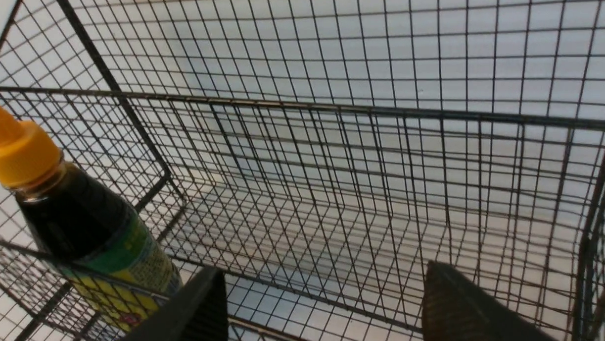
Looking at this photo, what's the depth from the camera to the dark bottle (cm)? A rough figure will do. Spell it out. twenty-two centimetres
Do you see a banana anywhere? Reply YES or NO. NO
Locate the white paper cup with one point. not in frame
